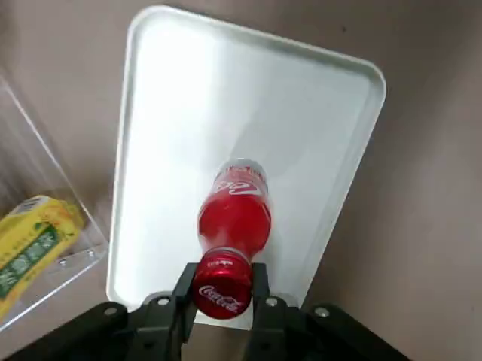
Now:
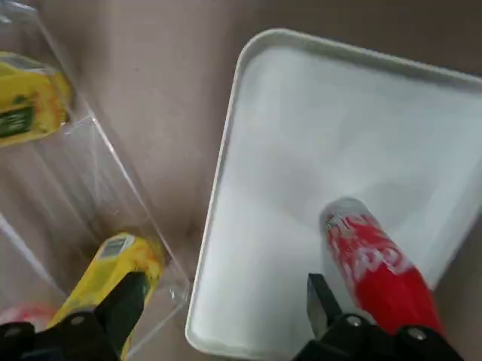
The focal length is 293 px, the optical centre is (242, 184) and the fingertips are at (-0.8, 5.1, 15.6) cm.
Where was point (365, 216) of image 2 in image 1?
[250, 167]
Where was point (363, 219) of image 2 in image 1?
[245, 169]
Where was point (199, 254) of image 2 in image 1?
[113, 205]
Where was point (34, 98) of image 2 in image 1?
out of view
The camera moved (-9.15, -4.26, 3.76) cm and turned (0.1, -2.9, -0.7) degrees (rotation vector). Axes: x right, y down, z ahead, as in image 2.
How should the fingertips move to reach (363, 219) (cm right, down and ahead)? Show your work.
Match in image 1: (245, 169)
Lens distortion: small
Without the rotation = (245, 169) rotated by (-0.1, 2.9, 0.7) degrees = (260, 170)
Disparity in x = 260 − 363 = -103 px
Pixels from centre = 260 − 242 = 18 px
Depth = (focal length × move right − pixels from centre × move ahead) ÷ disparity = (293 × (-9.15) − 18 × 3.76) ÷ (-103) = (-2680.95 − 67.68) ÷ (-103) = -2748.63 ÷ (-103) = 26.7 cm
Right of the camera = (x − centre x) × depth ÷ focal length = (363 − 242) × 26.7 ÷ 293 = 11.0 cm
Down from the camera = (y − centre y) × depth ÷ focal length = (219 − 184) × 26.7 ÷ 293 = 3.2 cm
Offset = (right, down, depth) − fingertips = (11.0, 3.2, 26.7) − (-0.8, 5.1, 15.6) = (11.8, -1.9, 11.1) cm
Between the fingers? no
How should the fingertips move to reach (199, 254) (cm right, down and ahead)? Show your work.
Match in image 1: (113, 205)
Lens distortion: small
Without the rotation = (113, 205) rotated by (-0.1, 2.9, 0.7) degrees = (130, 204)
Disparity in x = 130 − 199 = -69 px
Pixels from centre = 130 − 242 = -112 px
Depth = (focal length × move right − pixels from centre × move ahead) ÷ disparity = (293 × (-9.15) − (-112) × 3.76) ÷ (-69) = (-2680.95 − (-421.12)) ÷ (-69) = -2259.83 ÷ (-69) = 32.8 cm
Right of the camera = (x − centre x) × depth ÷ focal length = (199 − 242) × 32.8 ÷ 293 = -4.8 cm
Down from the camera = (y − centre y) × depth ÷ focal length = (254 − 184) × 32.8 ÷ 293 = 7.8 cm
Offset = (right, down, depth) − fingertips = (-4.8, 7.8, 32.8) − (-0.8, 5.1, 15.6) = (-4.0, 2.7, 17.2) cm
Between the fingers? no
